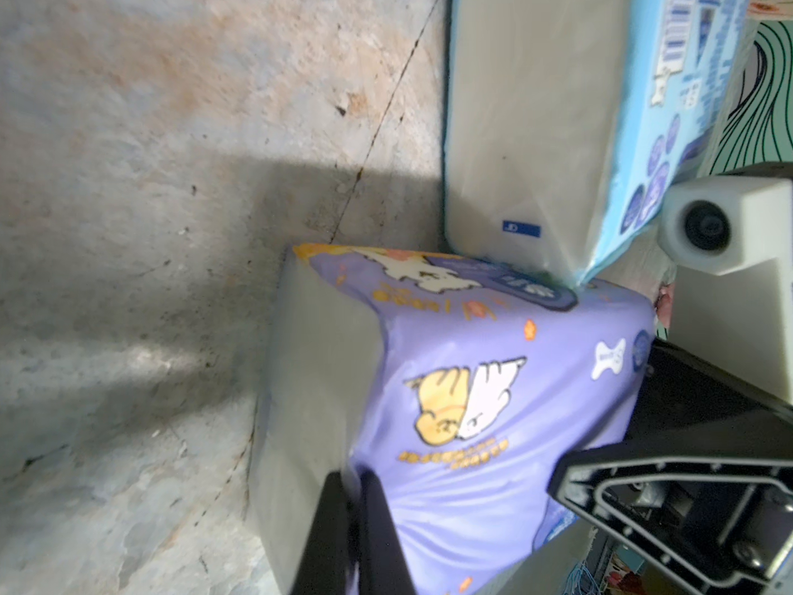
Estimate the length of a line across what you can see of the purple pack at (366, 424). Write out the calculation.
Physical span: about 10.0 cm
Edges: (259, 406), (559, 457)
Span in pixels = sqrt((559 - 259)^2 + (457 - 406)^2) = 304 px
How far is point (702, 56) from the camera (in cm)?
12.4
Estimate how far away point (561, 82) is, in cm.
10.7
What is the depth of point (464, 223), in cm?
14.2
